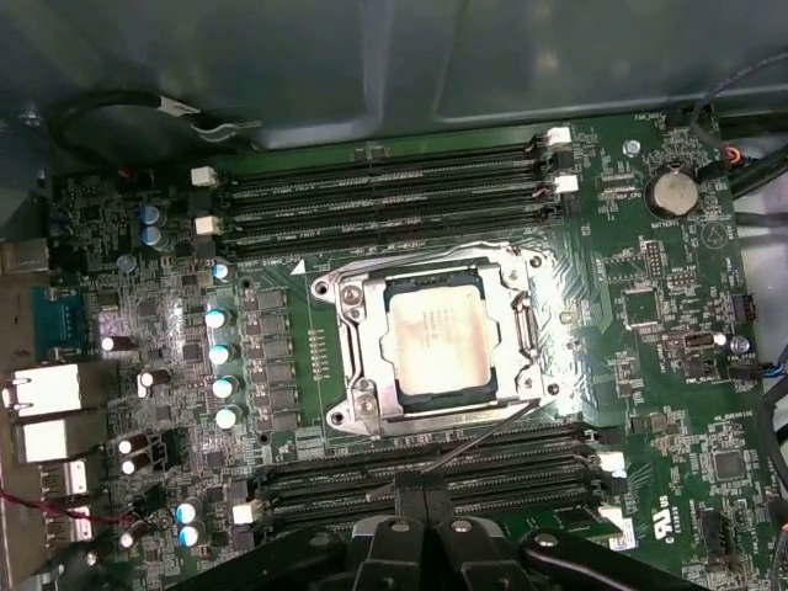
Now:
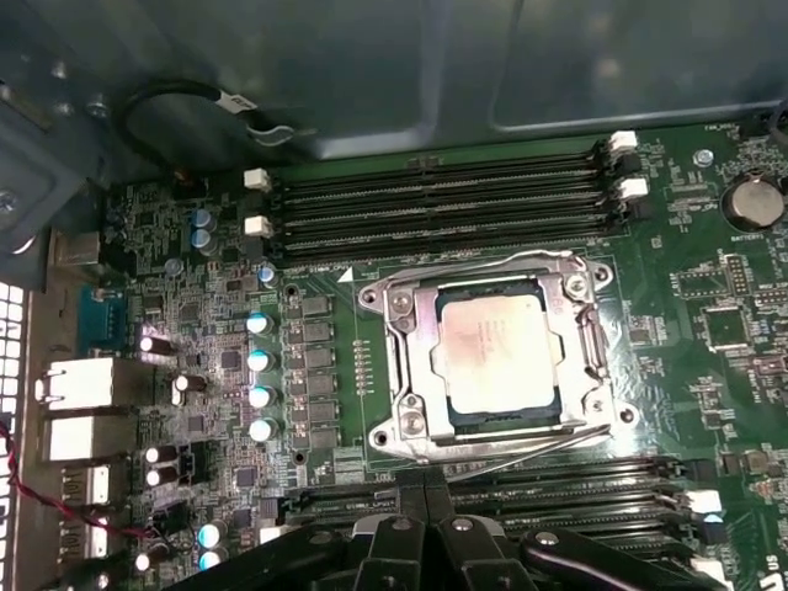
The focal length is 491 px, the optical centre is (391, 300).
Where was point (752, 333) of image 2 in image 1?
[663, 311]
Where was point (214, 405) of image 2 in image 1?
[180, 395]
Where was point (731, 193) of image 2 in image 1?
[654, 184]
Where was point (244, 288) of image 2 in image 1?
[199, 283]
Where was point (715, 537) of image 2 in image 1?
[619, 489]
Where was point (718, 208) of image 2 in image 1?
[642, 197]
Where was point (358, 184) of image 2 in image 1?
[306, 176]
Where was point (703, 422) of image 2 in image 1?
[617, 392]
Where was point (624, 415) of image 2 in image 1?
[551, 388]
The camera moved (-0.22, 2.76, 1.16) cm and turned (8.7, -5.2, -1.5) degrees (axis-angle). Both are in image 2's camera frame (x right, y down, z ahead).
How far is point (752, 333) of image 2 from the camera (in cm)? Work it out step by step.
Same point in image 1: (663, 311)
Lens distortion: small
Corrected for the turn = (663, 311) rotated by (-8.7, 5.2, 1.5) degrees = (728, 398)
Shift in y = 398 − 333 = 65 px
Pixels from centre = 398 − 300 = 98 px
Depth = (focal length × move down − pixels from centre × move ahead) ÷ shift = (491 × 2.76 − 98 × 1.16) ÷ 65 = (1355.16 − 113.68) ÷ 65 = 1241.48 ÷ 65 = 19.1 cm
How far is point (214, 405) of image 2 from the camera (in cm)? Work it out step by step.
Same point in image 1: (180, 395)
Lens distortion: small
Corrected for the turn = (180, 395) rotated by (-8.7, 5.2, 1.5) degrees = (220, 465)
Shift in y = 465 − 405 = 60 px
Pixels from centre = 465 − 300 = 165 px
Depth = (focal length × move down − pixels from centre × move ahead) ÷ shift = (491 × 2.76 − 165 × 1.16) ÷ 60 = (1355.16 − 191.4) ÷ 60 = 1163.76 ÷ 60 = 19.4 cm
